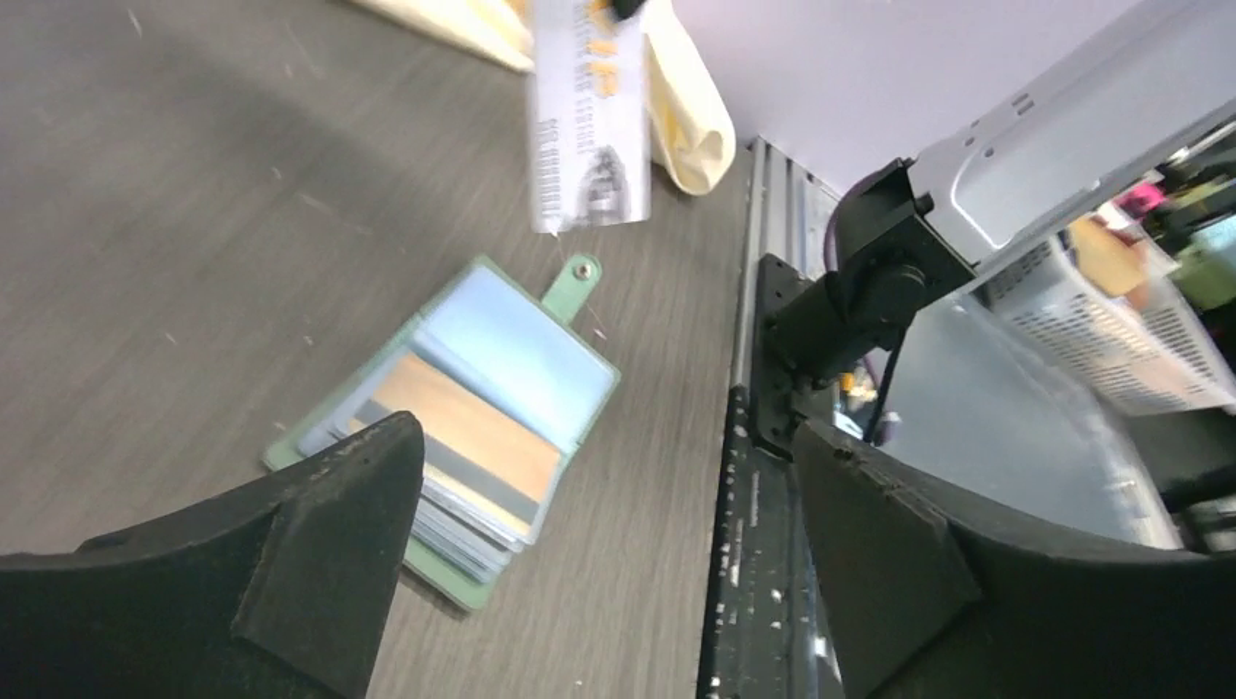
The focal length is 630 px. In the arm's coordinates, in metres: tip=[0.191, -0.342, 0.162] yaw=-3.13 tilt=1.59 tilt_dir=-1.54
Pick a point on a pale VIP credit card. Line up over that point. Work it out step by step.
Pale VIP credit card: pixel (589, 79)
Where the gripper would land: (437, 615)
Gap right in the image ≈ -0.026 m (as if seen from straight overhead; perspective puts the point's pixel right of the landing spot)
Gap up in the image ≈ 0.082 m
Image right, in the arm's axes = (cos(yaw), sin(yaw)) = (cos(-3.13), sin(-3.13)) = (-1.000, -0.012)
Image up, in the arm's axes = (-sin(yaw), cos(yaw)) = (0.012, -1.000)
Move = gap right × image right + gap up × image up = -0.026 × (-1.000, -0.012) + 0.082 × (0.012, -1.000) = (0.027, -0.082) m
New position = tip + move = (0.191, -0.342) + (0.027, -0.082) = (0.218, -0.424) m
Distance to move = √(0.027² + (-0.082)²) = 0.086 m
Lined up before moving (within 0.02 m)? 0.086 ≥ 0.02, so no
